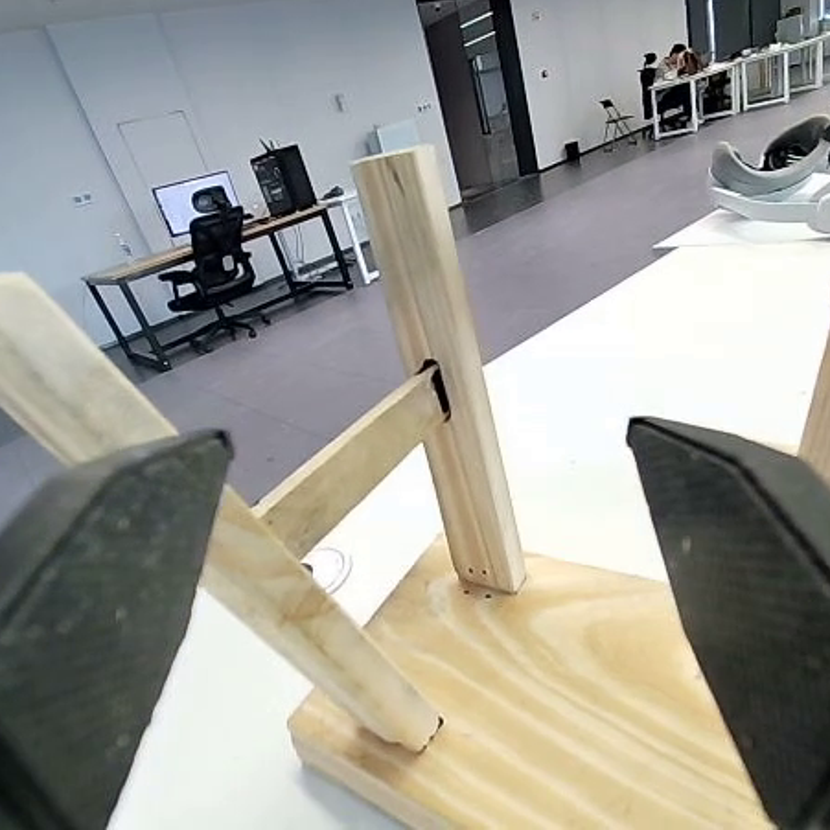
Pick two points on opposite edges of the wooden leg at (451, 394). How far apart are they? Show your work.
True size ~ 20.3 cm
Endpoints: (391, 153), (500, 590)
Size in the image = sqrt((500 - 391)**2 + (590 - 153)**2) = 450 px
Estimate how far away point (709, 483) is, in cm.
7.3
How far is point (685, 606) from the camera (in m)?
0.081
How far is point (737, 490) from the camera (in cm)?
6.7
